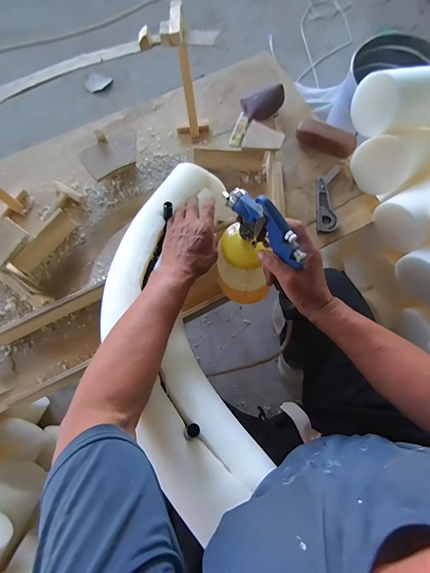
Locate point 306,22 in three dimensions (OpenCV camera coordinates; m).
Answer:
(0.406, -1.180, 1.379)

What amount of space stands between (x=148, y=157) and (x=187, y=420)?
2.237 ft

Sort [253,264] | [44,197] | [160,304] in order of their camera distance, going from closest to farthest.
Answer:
[160,304], [253,264], [44,197]

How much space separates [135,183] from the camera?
2.627ft

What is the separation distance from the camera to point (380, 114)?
713mm

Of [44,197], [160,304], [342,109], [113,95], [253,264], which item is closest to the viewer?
[160,304]

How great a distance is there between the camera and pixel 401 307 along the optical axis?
81.3 centimetres

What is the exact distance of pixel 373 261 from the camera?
2.772 feet

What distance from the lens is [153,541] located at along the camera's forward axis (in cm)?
22.5

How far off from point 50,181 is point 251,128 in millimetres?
534

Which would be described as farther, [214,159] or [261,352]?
[261,352]

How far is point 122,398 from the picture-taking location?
1.085 ft

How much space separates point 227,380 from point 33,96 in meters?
1.354

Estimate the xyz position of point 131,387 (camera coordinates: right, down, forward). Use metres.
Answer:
(-0.093, 0.113, 0.345)

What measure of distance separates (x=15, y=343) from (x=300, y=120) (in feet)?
2.936

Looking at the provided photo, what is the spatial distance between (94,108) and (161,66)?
34.3 cm

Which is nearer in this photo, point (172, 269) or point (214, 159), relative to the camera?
point (172, 269)

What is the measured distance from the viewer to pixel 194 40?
55.6 cm

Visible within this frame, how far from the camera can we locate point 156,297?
42.3 centimetres

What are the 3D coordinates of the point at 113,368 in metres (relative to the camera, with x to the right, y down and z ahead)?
(-0.114, 0.093, 0.347)

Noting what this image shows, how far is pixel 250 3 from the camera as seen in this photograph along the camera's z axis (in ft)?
4.656

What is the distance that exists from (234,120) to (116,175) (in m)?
0.362
